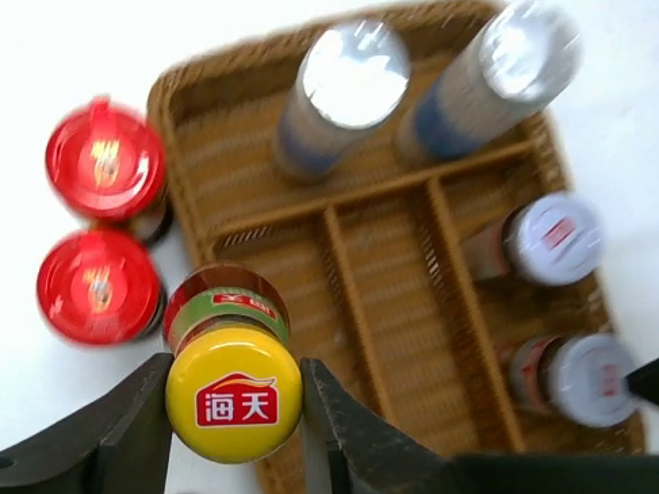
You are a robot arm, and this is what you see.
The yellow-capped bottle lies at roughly 5 inches from the camera.
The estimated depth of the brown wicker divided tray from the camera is 17 inches.
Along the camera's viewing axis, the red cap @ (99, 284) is 11 inches out.
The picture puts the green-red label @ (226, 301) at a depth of 7 inches.
